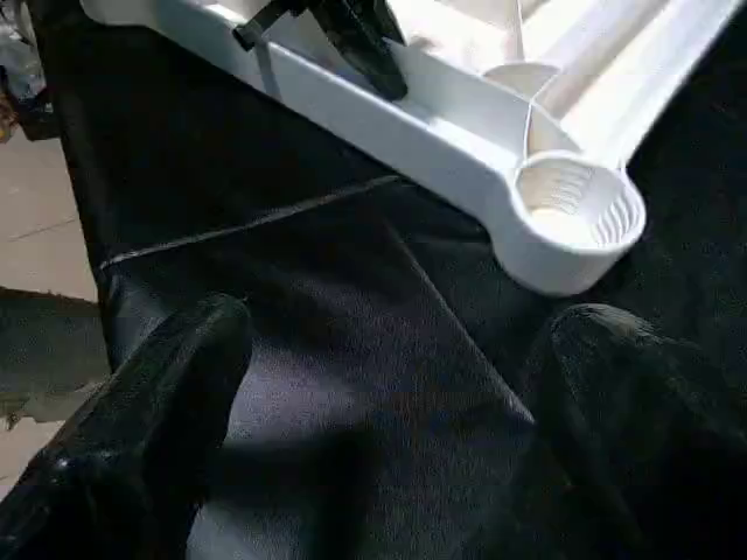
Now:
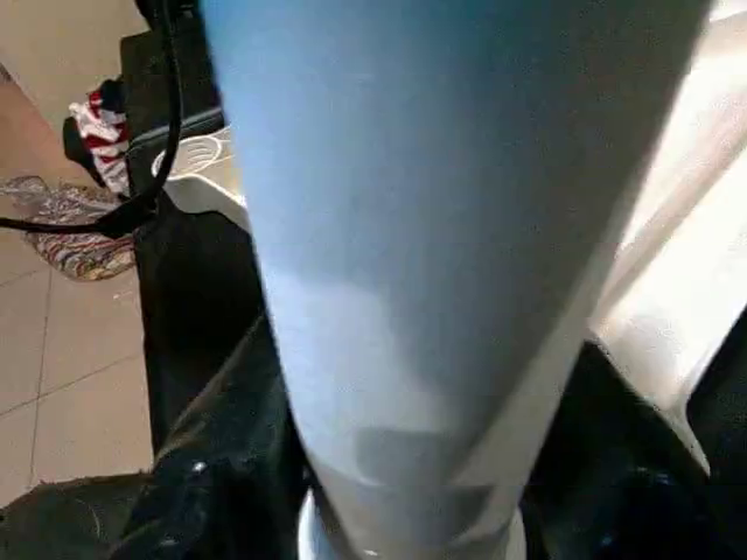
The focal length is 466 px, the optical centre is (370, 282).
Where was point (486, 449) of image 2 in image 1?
out of view
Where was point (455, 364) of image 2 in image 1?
out of view
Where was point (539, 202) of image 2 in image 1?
out of view
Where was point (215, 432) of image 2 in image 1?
on the gripper
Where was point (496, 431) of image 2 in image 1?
out of view
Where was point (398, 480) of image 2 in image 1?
out of view
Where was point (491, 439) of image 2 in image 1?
out of view
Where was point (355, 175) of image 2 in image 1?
out of view
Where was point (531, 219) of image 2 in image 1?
out of view
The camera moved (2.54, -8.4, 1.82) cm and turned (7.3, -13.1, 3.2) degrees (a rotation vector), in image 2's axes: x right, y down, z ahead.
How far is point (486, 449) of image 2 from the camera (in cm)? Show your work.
Match in image 1: out of view, so can't triangulate
Depth ≈ 6.2 cm
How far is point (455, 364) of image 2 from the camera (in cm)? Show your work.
Match in image 1: out of view, so can't triangulate
Depth ≈ 5.2 cm
